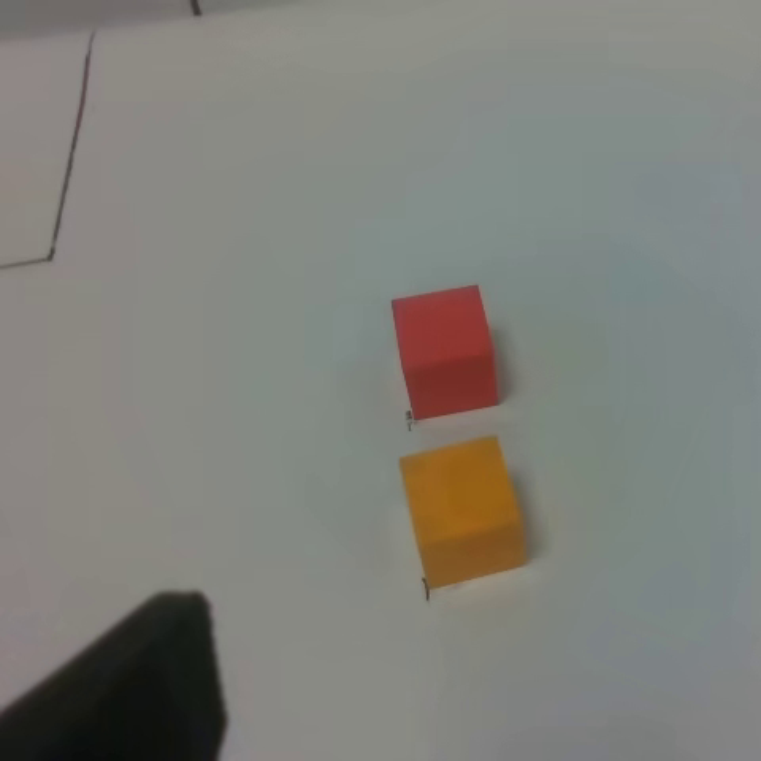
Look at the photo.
### camera to the loose red cube @ column 446, row 351 distance pls
Round it. Tell me briefly.
It's roughly 42 cm from the lens.

### Sighting down the gripper, is the loose red cube @ column 446, row 351 within 4.3 cm of that line?
no

